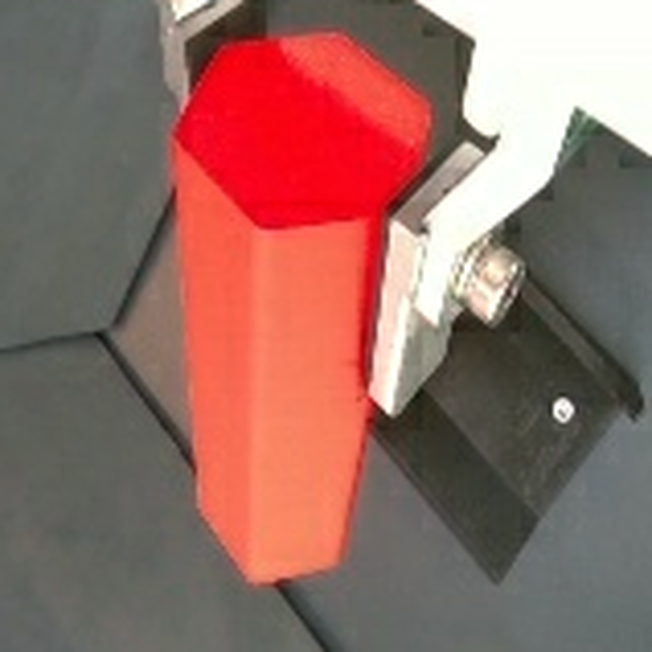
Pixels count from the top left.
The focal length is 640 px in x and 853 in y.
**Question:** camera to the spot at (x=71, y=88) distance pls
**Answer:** Depth: 41.7 centimetres.

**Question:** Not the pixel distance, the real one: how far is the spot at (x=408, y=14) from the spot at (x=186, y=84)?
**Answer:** My estimate is 28.8 centimetres.

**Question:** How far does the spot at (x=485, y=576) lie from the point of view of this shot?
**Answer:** Approximately 38.7 centimetres.

